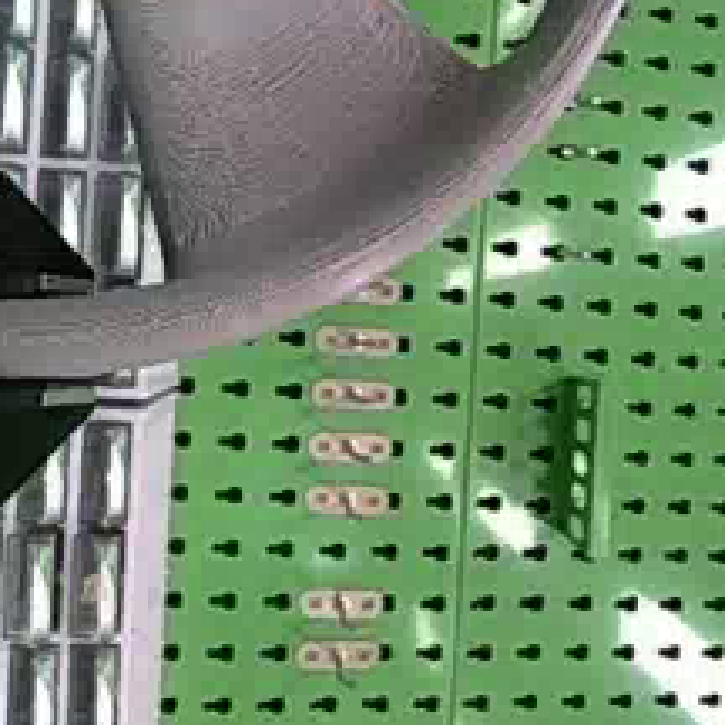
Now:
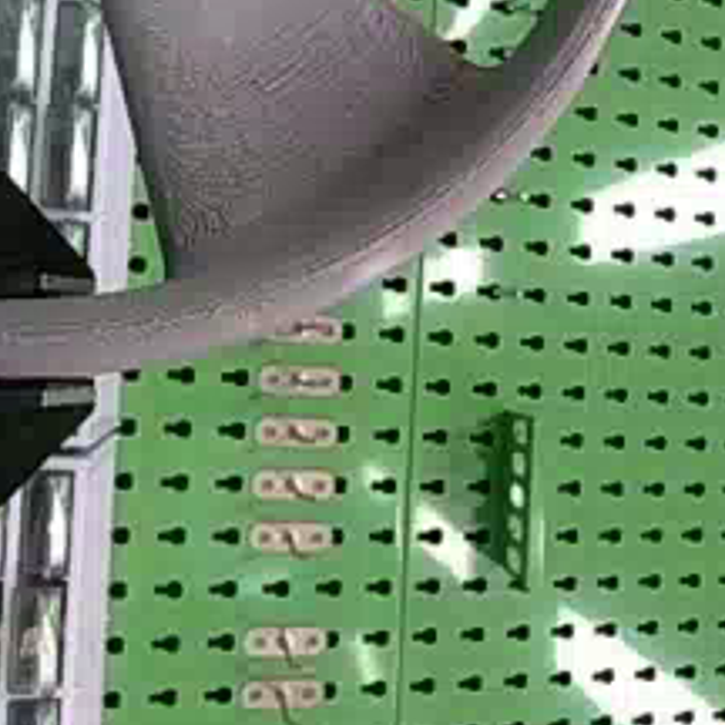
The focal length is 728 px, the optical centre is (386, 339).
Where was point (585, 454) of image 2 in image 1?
[654, 423]
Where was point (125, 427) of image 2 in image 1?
[184, 386]
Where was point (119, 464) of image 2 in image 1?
[177, 423]
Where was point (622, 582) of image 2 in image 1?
[690, 556]
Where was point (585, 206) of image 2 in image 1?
[658, 162]
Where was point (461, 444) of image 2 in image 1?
[523, 409]
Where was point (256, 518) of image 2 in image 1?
[313, 479]
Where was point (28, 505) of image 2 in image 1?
[88, 453]
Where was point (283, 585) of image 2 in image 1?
[340, 548]
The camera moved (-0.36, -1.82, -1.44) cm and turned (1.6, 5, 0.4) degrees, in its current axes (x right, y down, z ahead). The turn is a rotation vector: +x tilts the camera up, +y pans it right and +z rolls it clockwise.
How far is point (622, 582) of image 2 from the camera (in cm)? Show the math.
In image 1: (690, 556)
Lens distortion: small
Corrected for the turn = (690, 556) rotated by (-1.6, -5, -0.4) degrees = (622, 569)
Disparity in y = 569 - 582 = -13 px
Pixels from centre = 569 - 339 = 230 px
Depth = (focal length * move down - pixels from centre * move ahead) / disparity = (728 * (-1.82) - 230 * (-1.44)) / (-13) = (-1324.96 - (-331.2)) / (-13) = -993.76 / (-13) = 76.4 cm
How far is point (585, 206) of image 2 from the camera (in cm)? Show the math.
In image 1: (658, 162)
Lens distortion: small
Corrected for the turn = (658, 162) rotated by (-1.6, -5, -0.4) degrees = (585, 186)
Disparity in y = 186 - 206 = -20 px
Pixels from centre = 186 - 339 = -153 px
Depth = (focal length * move down - pixels from centre * move ahead) / disparity = (728 * (-1.82) - (-153) * (-1.44)) / (-20) = (-1324.96 - 220.32) / (-20) = -1545.28 / (-20) = 77.3 cm
